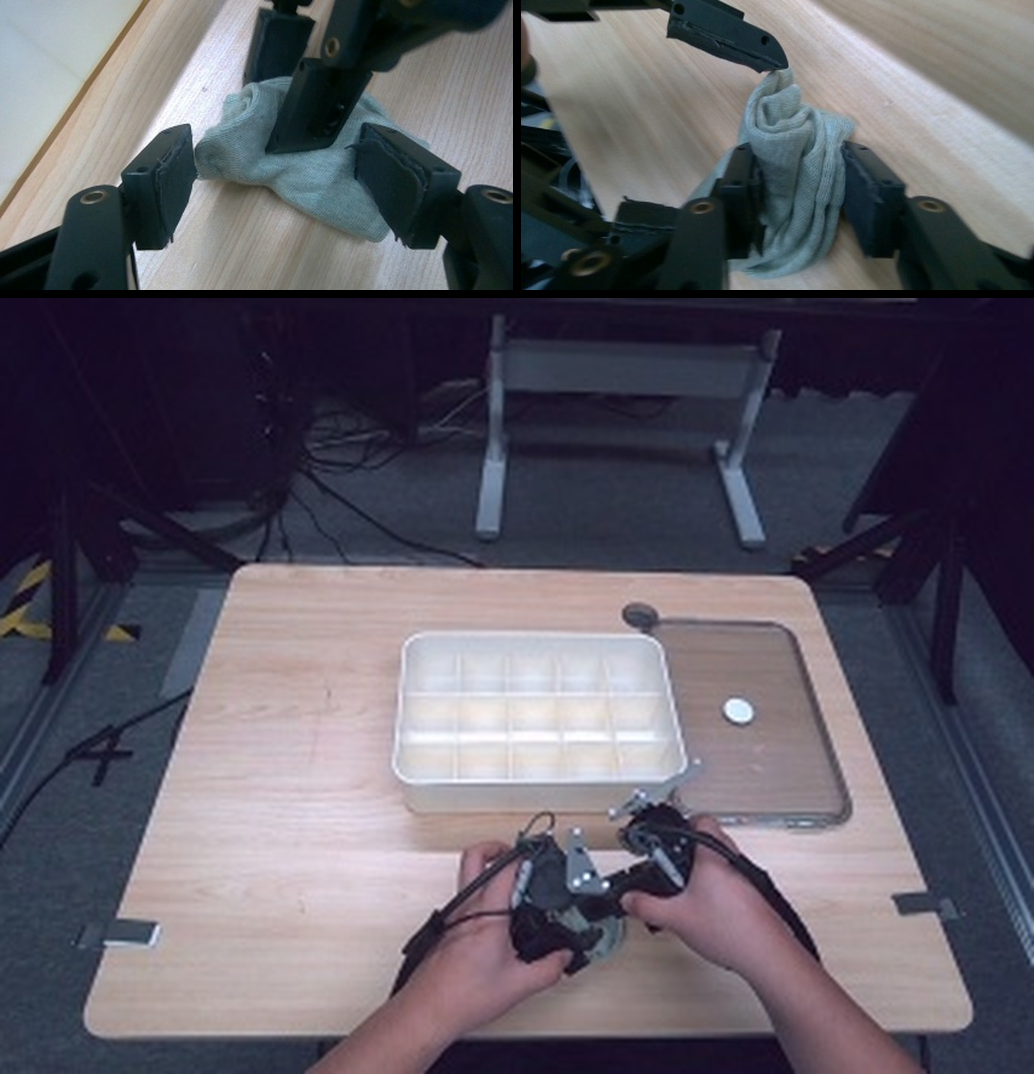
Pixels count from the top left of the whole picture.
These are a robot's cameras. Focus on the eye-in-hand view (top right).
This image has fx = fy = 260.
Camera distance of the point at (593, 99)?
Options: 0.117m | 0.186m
0.186m
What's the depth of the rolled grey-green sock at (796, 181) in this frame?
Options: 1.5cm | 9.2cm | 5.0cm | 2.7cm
9.2cm
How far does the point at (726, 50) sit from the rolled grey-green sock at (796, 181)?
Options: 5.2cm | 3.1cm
5.2cm
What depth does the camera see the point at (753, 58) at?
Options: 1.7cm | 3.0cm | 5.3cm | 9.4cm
9.4cm
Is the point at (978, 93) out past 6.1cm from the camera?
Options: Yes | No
Yes
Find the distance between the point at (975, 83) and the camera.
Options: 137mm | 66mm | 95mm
95mm
